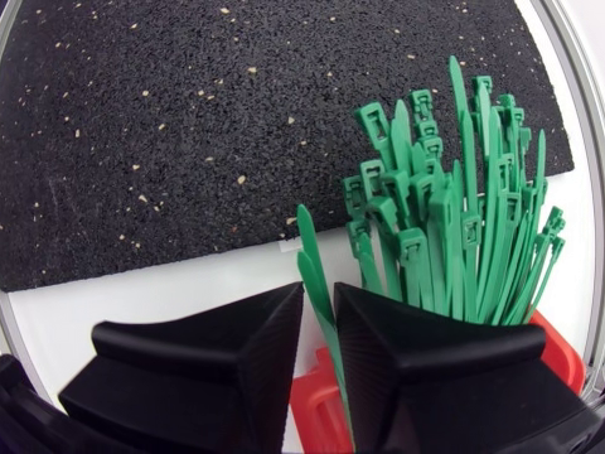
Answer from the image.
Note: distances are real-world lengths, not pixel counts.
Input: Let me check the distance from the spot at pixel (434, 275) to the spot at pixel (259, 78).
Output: 150 millimetres
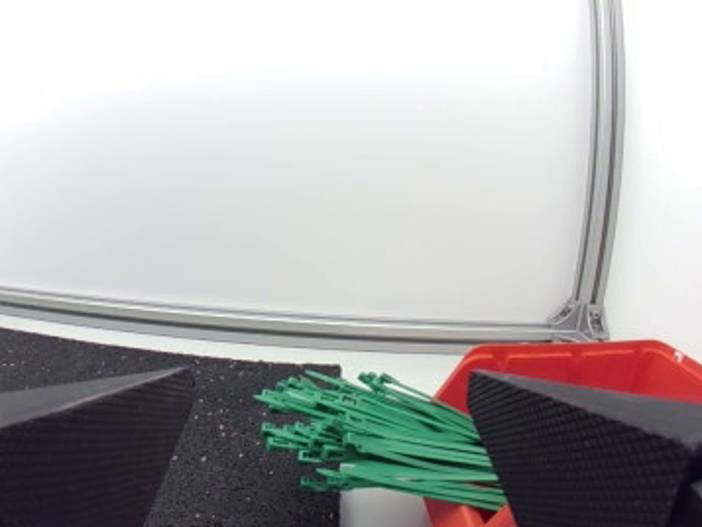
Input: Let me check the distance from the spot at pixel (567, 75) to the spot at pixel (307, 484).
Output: 633 millimetres
